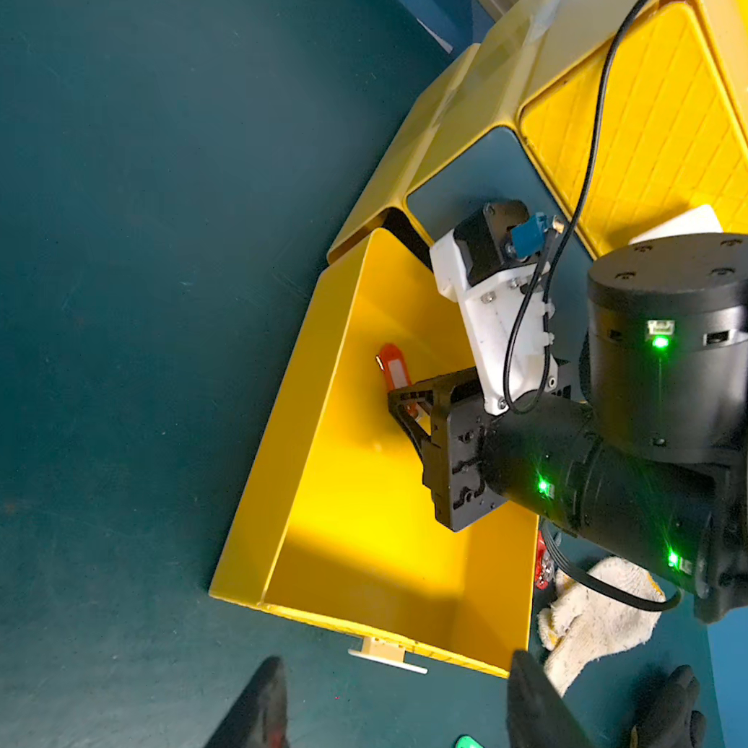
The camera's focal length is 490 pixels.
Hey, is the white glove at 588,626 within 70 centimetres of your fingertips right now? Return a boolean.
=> True
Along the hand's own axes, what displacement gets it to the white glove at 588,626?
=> 16.1 centimetres to the right, 28.0 centimetres down and 21.7 centimetres forward
